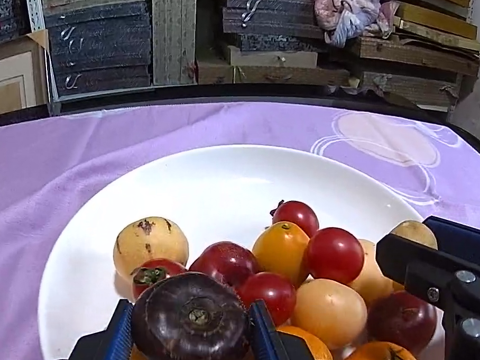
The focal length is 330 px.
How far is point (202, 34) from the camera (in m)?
1.141
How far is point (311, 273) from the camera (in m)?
0.157
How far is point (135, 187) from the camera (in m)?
0.236
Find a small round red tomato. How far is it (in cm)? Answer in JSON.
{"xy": [333, 252], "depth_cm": 14.9}
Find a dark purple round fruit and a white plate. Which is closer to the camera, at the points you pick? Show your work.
Dark purple round fruit: at (189, 322), depth ≈ 10.7 cm
White plate: at (221, 193), depth ≈ 25.6 cm
Comparison: 10.7 < 25.6
Closer to the camera: dark purple round fruit
